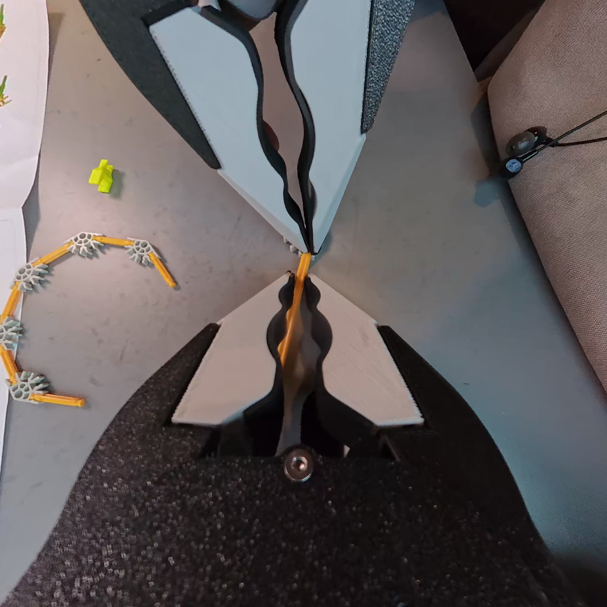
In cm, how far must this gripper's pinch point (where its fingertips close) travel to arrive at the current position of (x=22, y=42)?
28.2

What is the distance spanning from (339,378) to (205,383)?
0.128ft

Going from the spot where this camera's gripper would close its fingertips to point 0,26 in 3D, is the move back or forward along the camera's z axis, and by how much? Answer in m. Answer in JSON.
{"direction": "forward", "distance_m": 0.039}

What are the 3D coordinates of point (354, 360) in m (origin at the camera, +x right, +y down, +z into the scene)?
(0.017, 0.018, 0.082)

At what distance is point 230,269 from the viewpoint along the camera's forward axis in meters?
0.157

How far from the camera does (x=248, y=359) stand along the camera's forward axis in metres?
0.082

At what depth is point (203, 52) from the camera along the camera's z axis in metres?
0.075

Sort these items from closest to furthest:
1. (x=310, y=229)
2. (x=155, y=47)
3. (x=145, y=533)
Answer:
(x=145, y=533)
(x=155, y=47)
(x=310, y=229)

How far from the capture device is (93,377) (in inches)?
5.50

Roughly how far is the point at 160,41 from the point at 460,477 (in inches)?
5.31

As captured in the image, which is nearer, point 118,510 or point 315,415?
point 118,510

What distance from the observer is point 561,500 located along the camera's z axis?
129 millimetres

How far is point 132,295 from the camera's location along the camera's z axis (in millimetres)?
151

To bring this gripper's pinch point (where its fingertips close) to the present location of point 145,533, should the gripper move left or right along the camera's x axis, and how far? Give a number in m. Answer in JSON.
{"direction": "left", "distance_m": 0.027}

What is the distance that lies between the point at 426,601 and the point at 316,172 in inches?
4.77

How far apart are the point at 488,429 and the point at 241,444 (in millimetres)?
141

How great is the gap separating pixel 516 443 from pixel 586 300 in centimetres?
8.5

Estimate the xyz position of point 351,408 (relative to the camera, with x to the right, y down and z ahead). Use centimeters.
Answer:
(1.3, 2.8, 6.7)

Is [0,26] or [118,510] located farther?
[0,26]

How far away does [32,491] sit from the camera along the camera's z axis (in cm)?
12.6

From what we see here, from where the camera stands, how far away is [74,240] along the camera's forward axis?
15.5 cm

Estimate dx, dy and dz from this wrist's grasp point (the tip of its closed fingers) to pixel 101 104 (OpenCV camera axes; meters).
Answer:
(-0.146, -0.129, 0.032)

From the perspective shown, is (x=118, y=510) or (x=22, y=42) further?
(x=22, y=42)

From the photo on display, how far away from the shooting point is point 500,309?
153 millimetres

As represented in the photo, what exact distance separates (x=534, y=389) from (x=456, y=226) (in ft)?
0.345

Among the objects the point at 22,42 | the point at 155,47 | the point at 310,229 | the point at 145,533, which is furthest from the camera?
the point at 22,42

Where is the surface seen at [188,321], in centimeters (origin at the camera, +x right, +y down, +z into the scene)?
(-6.7, 1.1, 14.8)
